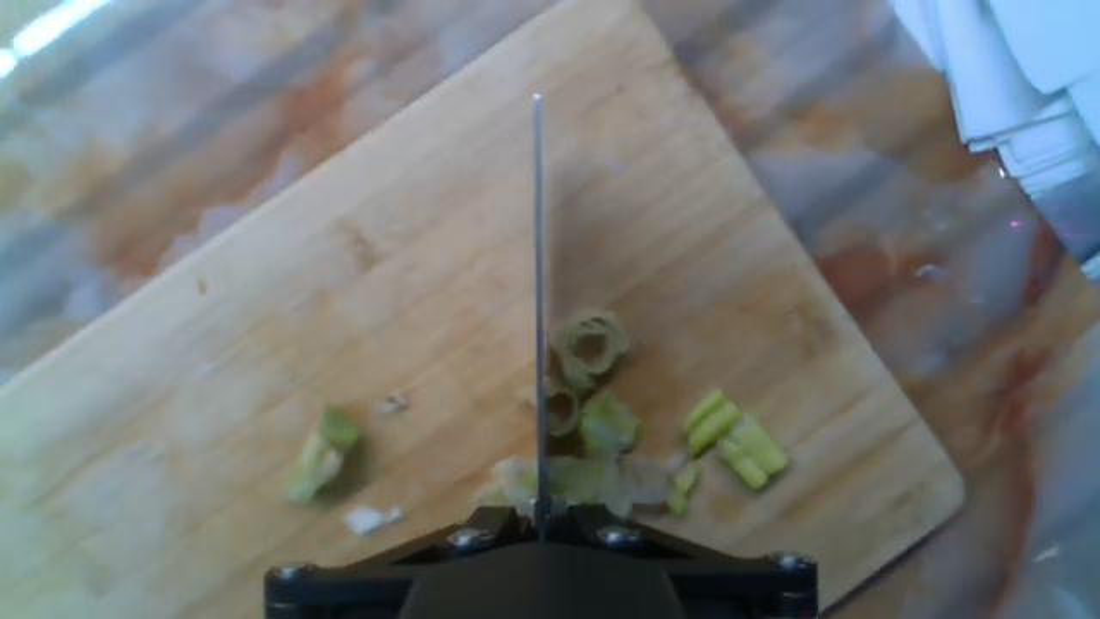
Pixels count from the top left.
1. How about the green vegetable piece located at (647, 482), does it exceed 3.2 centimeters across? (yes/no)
No
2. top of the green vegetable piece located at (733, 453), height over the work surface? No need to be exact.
2 centimeters
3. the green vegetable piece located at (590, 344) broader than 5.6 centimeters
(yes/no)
No
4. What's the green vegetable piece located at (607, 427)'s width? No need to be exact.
2 centimeters
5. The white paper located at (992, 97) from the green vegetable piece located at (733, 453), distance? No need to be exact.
17 centimeters
